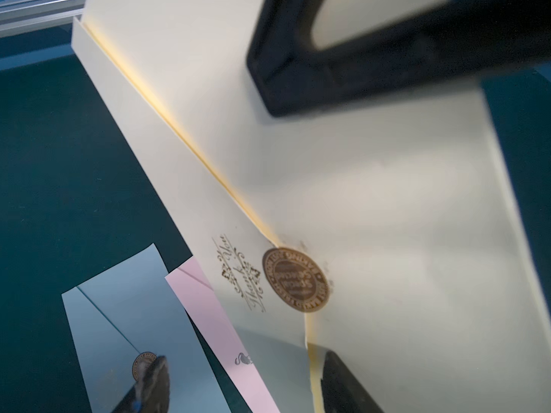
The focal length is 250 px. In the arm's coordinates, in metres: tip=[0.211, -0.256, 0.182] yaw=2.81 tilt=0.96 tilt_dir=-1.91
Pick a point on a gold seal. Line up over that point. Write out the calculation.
Gold seal: at (292, 283)
Going straight down, the gripper lands at: (246, 360)
Offset right in the picture ≈ 0.016 m
Offset up in the picture ≈ 0.020 m
Picture right, in the arm's axes = (cos(yaw), sin(yaw)) = (cos(2.81), sin(2.81)) = (-0.946, 0.326)
Picture up, in the arm's axes = (-sin(yaw), cos(yaw)) = (-0.326, -0.946)
Move = offset right × picture right + offset up × picture up = 0.016 × (-0.946, 0.326) + 0.020 × (-0.326, -0.946) = (-0.022, -0.014) m
New position = tip + move = (0.211, -0.256) + (-0.022, -0.014) = (0.189, -0.270) m
Length of the move = √((-0.022)² + (-0.014)²) = 0.026 m
Lined up before moving (within 0.02 m)? 0.026 ≥ 0.02, so no
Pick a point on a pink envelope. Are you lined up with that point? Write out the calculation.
Pink envelope: at (186, 278)
Going straight down, the gripper lands at: (246, 360)
Offset right in the picture ≈ -0.065 m
Offset up in the picture ≈ 0.075 m
Picture right, in the arm's axes = (cos(yaw), sin(yaw)) = (cos(2.81), sin(2.81)) = (-0.946, 0.326)
Picture up, in the arm's axes = (-sin(yaw), cos(yaw)) = (-0.326, -0.946)
Move = offset right × picture right + offset up × picture up = -0.065 × (-0.946, 0.326) + 0.075 × (-0.326, -0.946) = (0.037, -0.092) m
New position = tip + move = (0.211, -0.256) + (0.037, -0.092) = (0.248, -0.348) m
Length of the move = √(0.037² + (-0.092)²) = 0.099 m
Lined up (within 0.02 m)? 0.099 ≥ 0.02, so no
